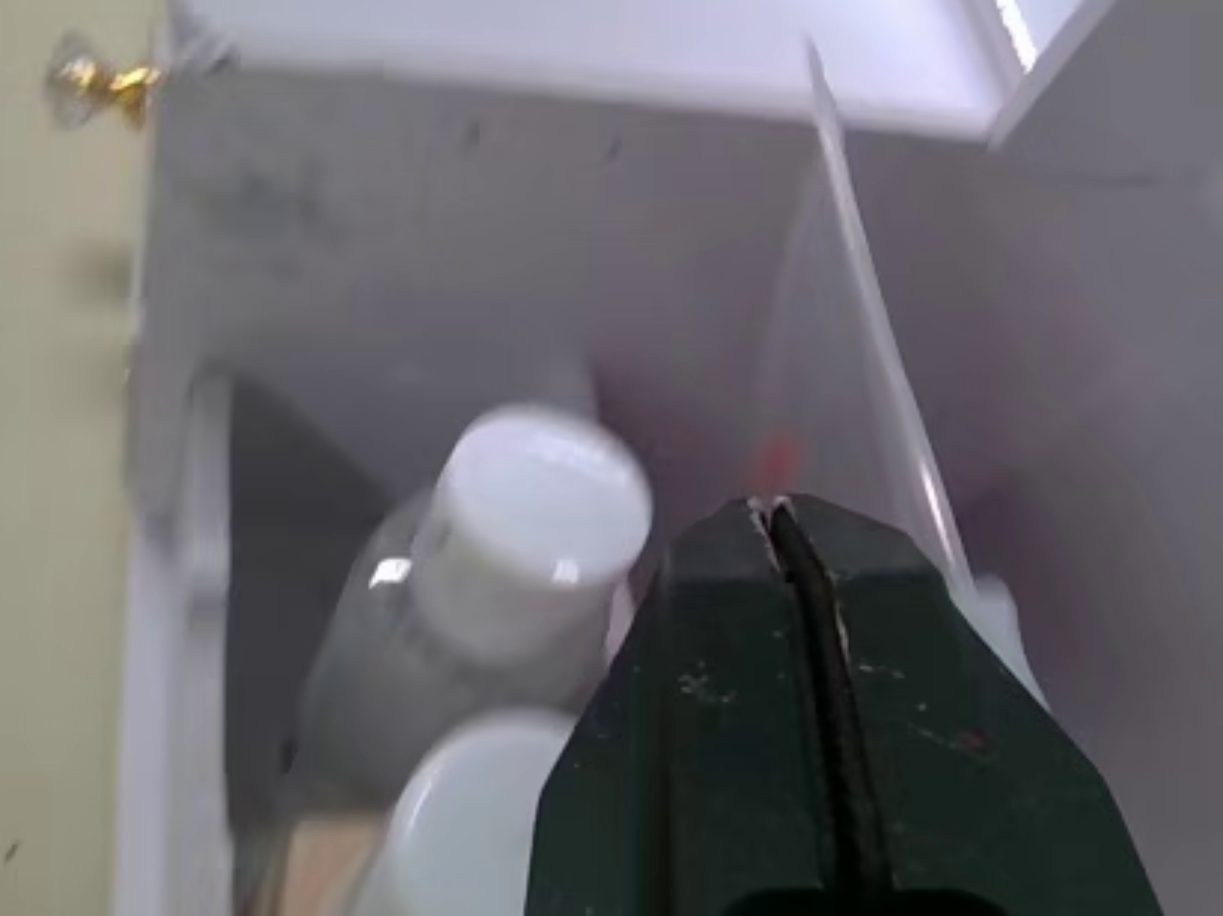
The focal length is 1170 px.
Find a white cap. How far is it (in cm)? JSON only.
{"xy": [534, 527], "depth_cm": 12.4}
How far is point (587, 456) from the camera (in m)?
0.130
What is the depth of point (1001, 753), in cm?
6.3
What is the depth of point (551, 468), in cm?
12.8
